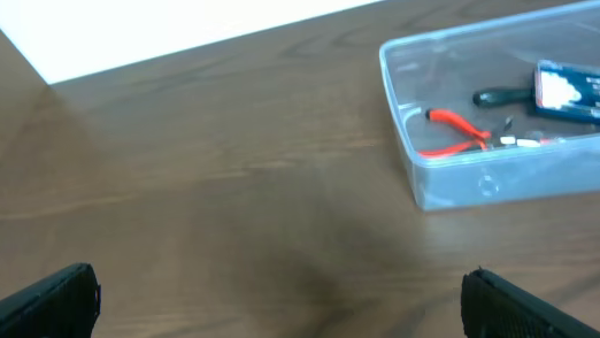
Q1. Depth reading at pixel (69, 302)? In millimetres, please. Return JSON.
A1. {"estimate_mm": 83}

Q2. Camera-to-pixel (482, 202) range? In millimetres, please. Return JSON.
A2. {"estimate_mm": 394}

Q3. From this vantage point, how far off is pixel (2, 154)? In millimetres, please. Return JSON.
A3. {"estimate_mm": 622}

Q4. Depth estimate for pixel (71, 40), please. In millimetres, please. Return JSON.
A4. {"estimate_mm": 685}

